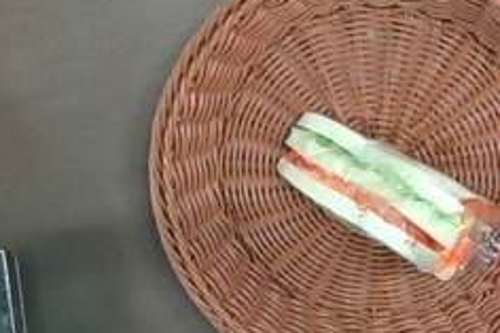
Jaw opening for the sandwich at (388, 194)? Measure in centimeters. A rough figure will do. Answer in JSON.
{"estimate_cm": 5}
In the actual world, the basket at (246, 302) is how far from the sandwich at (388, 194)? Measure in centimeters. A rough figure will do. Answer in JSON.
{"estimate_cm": 14}
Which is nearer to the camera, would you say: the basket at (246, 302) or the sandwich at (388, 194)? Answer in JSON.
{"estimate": "sandwich"}
